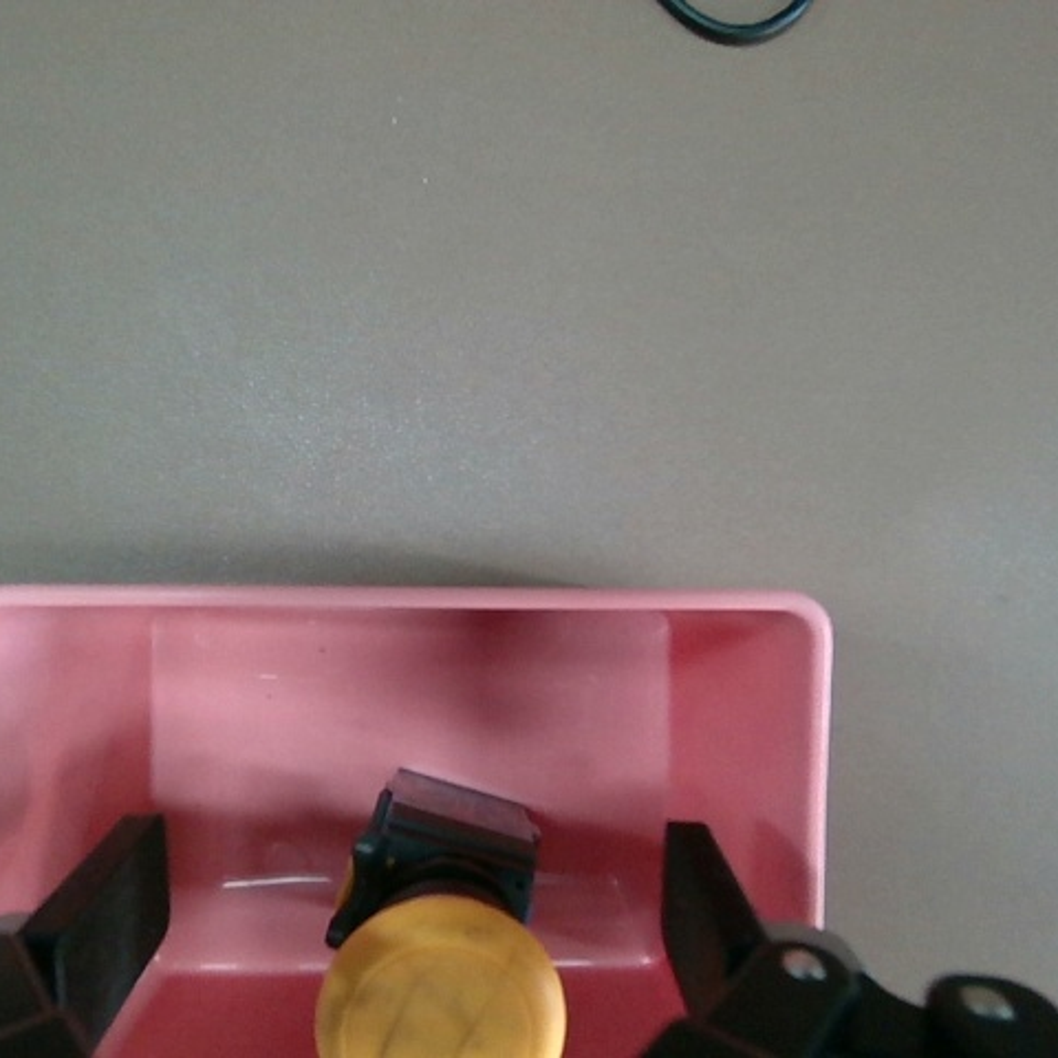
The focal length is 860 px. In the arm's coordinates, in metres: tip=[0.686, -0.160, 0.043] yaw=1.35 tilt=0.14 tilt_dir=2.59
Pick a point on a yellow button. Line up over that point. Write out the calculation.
Yellow button: at (441, 1006)
Going straight down, the gripper lands at: (423, 842)
Offset right in the image ≈ 0.003 m
Offset up in the image ≈ -0.014 m
Image right, in the arm's axes = (cos(yaw), sin(yaw)) = (cos(1.35), sin(1.35)) = (0.219, 0.976)
Image up, in the arm's axes = (-sin(yaw), cos(yaw)) = (-0.976, 0.219)
Move = offset right · image right + offset up · image up = 0.003 · (0.219, 0.976) + (-0.014) · (-0.976, 0.219) = (0.014, 0.000) m
Target = tip + move = (0.686, -0.160) + (0.014, 0.000) = (0.700, -0.160) m
Length of the move = √(0.014² + 0.000²) = 0.014 m
Lined up before the move (within 0.02 m)? 0.014 < 0.02, so yes
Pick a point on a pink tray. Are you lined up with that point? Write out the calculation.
Pink tray: at (386, 602)
Going straight down, the gripper lands at: (423, 842)
Offset right in the image ≈ -0.005 m
Offset up in the image ≈ 0.047 m
Image right, in the arm's axes = (cos(yaw), sin(yaw)) = (cos(1.35), sin(1.35)) = (0.219, 0.976)
Image up, in the arm's axes = (-sin(yaw), cos(yaw)) = (-0.976, 0.219)
Move = offset right · image right + offset up · image up = -0.005 · (0.219, 0.976) + 0.047 · (-0.976, 0.219) = (-0.047, 0.005) m
Target = tip + move = (0.686, -0.160) + (-0.047, 0.005) = (0.639, -0.155) m
Length of the move = √((-0.047)² + 0.005²) = 0.047 m
Lined up (within 0.02 m)? 0.047 ≥ 0.02, so no
